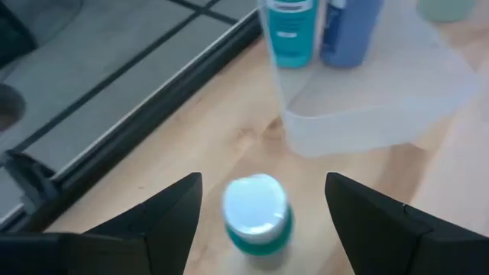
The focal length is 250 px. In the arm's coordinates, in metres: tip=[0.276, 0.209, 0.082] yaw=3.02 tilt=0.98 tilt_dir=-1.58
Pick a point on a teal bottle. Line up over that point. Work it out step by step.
Teal bottle: pixel (257, 216)
Where the gripper would land: (273, 204)
Gap right in the image ≈ -0.009 m
Gap up in the image ≈ -0.005 m
Image right, in the arm's axes = (cos(yaw), sin(yaw)) = (cos(3.02), sin(3.02)) = (-0.993, 0.121)
Image up, in the arm's axes = (-sin(yaw), cos(yaw)) = (-0.121, -0.993)
Move = gap right × image right + gap up × image up = -0.009 × (-0.993, 0.121) + (-0.005) × (-0.121, -0.993) = (0.010, 0.004) m
New position = tip + move = (0.276, 0.209) + (0.010, 0.004) = (0.286, 0.213) m
Distance to move = √(0.010² + 0.004²) = 0.011 m
Lined up already (within 0.02 m)? 0.011 < 0.02, so yes
